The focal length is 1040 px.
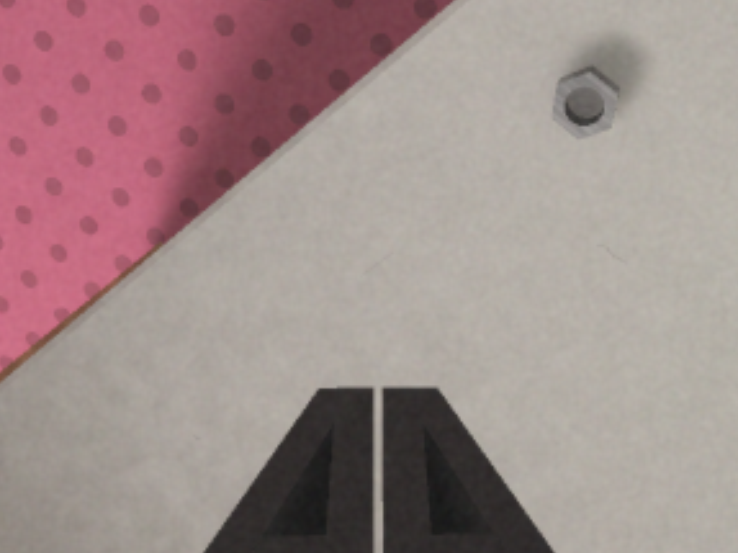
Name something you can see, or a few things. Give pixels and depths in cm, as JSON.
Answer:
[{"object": "nut", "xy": [577, 122], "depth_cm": 22.0}]

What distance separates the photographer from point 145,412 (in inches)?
11.35

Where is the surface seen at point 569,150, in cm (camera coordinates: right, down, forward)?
(4.4, -2.8, 22.7)

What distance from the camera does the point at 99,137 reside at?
1.159 metres

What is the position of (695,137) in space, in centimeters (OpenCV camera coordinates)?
(7.0, -3.0, 21.9)

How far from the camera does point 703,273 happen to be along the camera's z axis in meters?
0.230

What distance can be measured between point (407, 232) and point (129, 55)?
93.0cm

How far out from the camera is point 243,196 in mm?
254

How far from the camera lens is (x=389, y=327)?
0.257 m

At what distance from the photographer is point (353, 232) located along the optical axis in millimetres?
250

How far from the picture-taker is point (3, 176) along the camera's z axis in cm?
121.2

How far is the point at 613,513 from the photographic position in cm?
26.1
